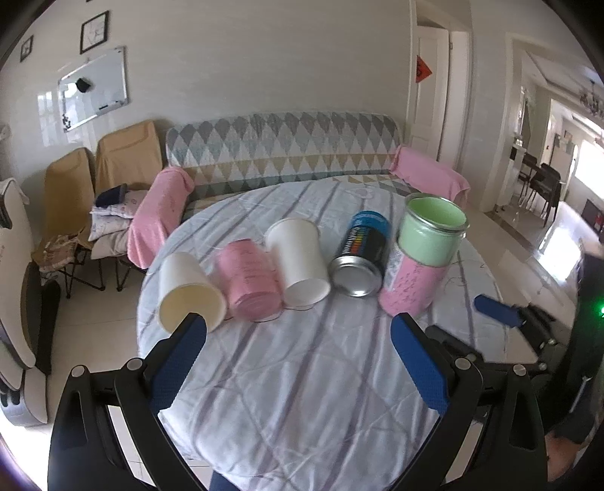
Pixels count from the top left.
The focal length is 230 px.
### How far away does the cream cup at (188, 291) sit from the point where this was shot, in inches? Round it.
8 in

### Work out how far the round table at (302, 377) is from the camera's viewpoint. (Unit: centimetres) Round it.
19 cm

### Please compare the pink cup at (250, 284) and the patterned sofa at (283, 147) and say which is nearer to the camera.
the pink cup

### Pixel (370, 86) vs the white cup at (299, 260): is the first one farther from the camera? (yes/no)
yes

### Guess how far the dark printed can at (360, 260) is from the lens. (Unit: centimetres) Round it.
24 cm

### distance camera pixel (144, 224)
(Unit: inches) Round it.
29 in

